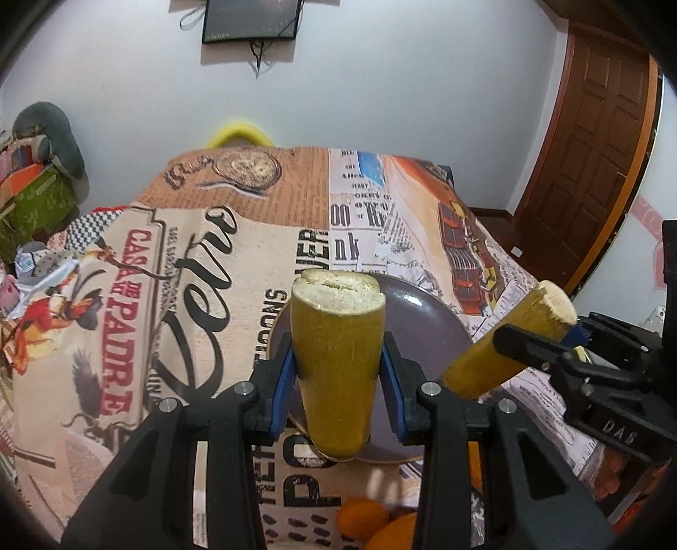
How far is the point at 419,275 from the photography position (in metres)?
0.318

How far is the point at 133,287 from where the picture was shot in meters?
0.220

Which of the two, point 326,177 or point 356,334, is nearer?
point 356,334

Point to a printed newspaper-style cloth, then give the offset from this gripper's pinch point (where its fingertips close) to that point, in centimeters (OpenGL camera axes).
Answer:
(191, 262), offset (-16.2, 4.5, -12.3)

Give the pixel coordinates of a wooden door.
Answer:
[593,161]

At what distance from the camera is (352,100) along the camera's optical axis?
1062 millimetres

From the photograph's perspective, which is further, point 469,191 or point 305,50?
point 469,191

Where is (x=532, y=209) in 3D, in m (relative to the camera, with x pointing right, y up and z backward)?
(1.572, 0.515, -1.646)

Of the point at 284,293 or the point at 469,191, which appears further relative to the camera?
the point at 469,191

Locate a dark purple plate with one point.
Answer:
(423, 313)

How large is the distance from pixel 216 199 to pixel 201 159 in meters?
0.134

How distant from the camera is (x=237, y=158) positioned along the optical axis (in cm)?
43.7

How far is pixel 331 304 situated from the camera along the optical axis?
0.282ft

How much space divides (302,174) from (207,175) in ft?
0.577

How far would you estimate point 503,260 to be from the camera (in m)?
0.389

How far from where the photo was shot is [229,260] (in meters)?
0.290

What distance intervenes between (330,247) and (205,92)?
41.91 inches

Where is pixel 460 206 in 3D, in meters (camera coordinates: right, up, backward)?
(0.255, 0.139, -0.493)

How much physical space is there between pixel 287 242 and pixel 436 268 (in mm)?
199

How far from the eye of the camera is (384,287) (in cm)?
27.8
